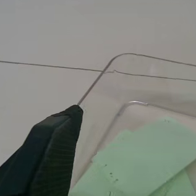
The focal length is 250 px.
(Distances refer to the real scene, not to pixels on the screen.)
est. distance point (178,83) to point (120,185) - 123 mm
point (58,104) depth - 256 mm
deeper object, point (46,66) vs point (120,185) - point (46,66)
